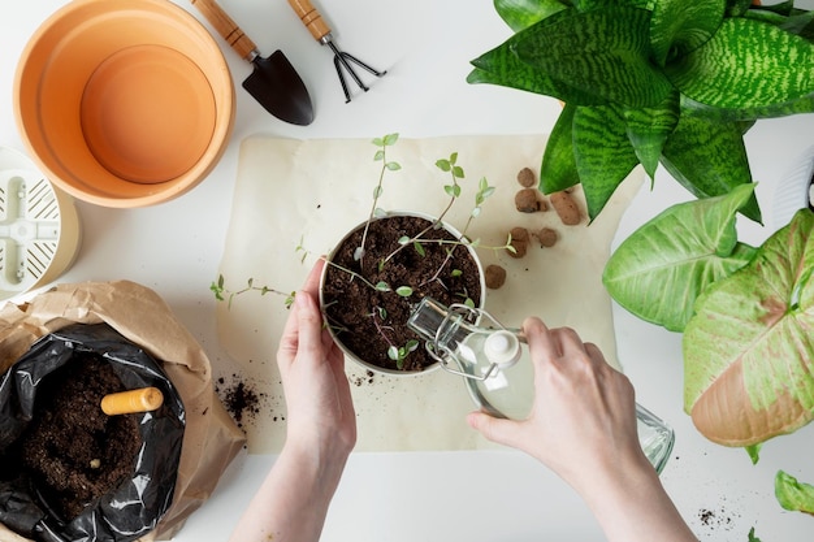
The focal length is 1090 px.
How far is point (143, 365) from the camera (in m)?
1.029
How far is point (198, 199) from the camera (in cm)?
115.8
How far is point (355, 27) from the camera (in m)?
1.151
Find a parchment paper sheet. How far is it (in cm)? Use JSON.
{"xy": [340, 204], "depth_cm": 116.1}
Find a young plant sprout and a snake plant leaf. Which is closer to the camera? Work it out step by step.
Young plant sprout: pixel (414, 243), depth ~ 103.1 cm
Snake plant leaf: pixel (597, 53), depth ~ 82.2 cm
Comparison: 82.2 < 103.1
Closer: snake plant leaf
